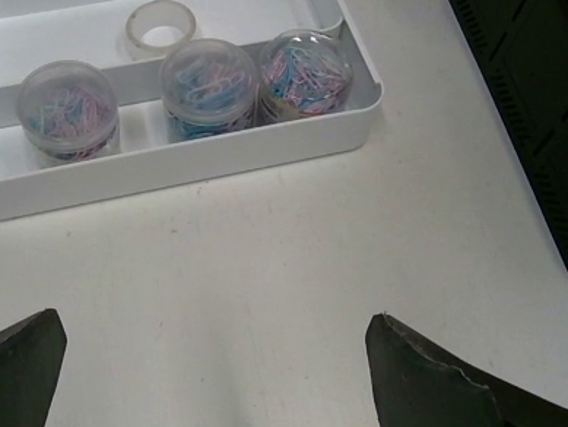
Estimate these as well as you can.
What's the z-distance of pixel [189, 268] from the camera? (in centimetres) 34.4cm
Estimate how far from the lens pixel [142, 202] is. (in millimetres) 364mm
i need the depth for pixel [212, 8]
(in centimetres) 44.8cm
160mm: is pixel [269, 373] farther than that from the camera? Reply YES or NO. YES
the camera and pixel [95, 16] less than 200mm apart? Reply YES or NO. NO
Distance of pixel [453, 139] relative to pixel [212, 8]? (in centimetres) 20.5cm
